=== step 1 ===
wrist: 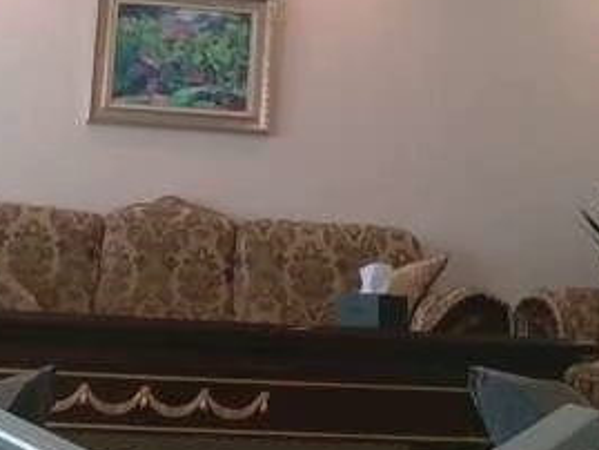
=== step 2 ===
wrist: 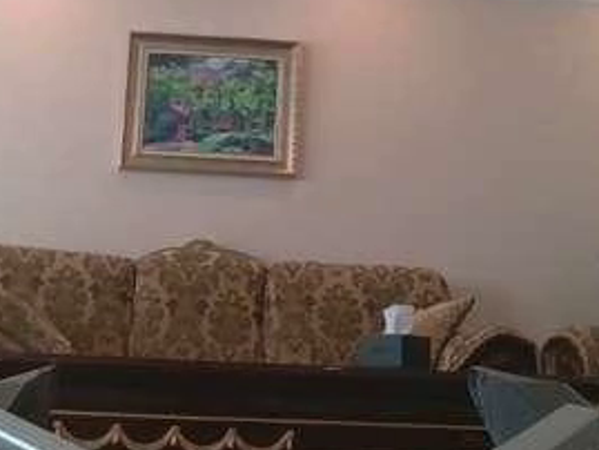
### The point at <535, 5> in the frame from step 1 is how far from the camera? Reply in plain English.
From the lens, the point at <535, 5> in the frame from step 1 is about 13.6 feet away.

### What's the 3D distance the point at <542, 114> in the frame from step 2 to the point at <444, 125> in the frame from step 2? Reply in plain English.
The point at <542, 114> in the frame from step 2 and the point at <444, 125> in the frame from step 2 are 1.5 feet apart.

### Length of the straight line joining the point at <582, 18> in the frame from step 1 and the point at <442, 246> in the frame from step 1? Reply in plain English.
The straight-line distance between the point at <582, 18> in the frame from step 1 and the point at <442, 246> in the frame from step 1 is 4.3 feet.

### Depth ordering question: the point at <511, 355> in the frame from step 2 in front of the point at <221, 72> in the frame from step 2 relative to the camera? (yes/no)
yes

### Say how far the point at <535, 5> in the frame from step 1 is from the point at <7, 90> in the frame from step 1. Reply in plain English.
The point at <535, 5> in the frame from step 1 and the point at <7, 90> in the frame from step 1 sit about 8.0 feet from each other.

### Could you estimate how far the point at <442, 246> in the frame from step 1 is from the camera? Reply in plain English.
Seen from the camera, the point at <442, 246> in the frame from step 1 lies at a depth of 12.7 feet.

